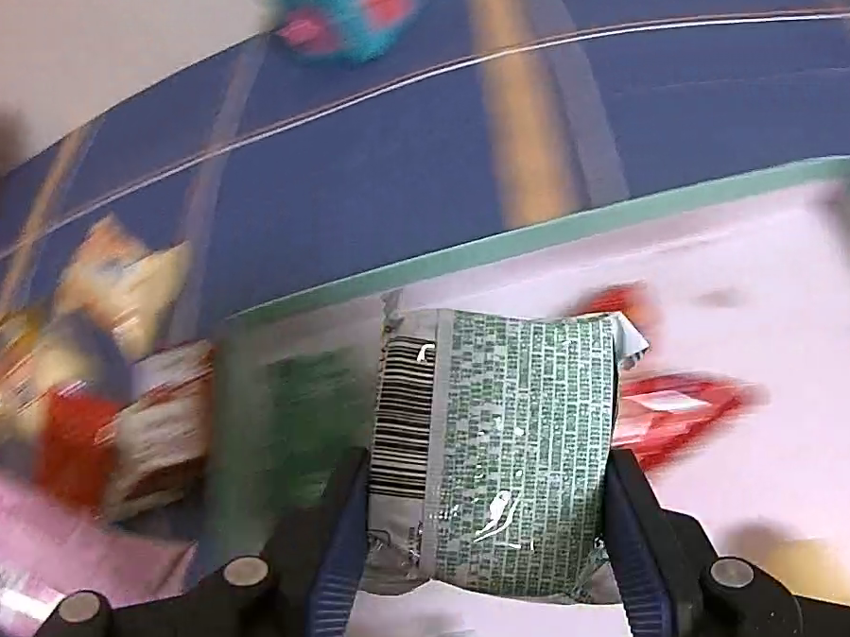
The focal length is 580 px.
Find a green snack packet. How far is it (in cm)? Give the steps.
Location: (519, 445)
Edge pixels: (496, 596), (511, 318)
Span in pixels = sqrt((511 - 496)^2 + (596 - 318)^2) = 278 px
True span ≈ 5.8 cm
Distance = focal length * true span / span in pixels = 580 * 5.8 / 278 = 12.1 cm
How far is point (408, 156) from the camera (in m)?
0.309
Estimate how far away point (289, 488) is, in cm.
20.5
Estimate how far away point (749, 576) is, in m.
0.072
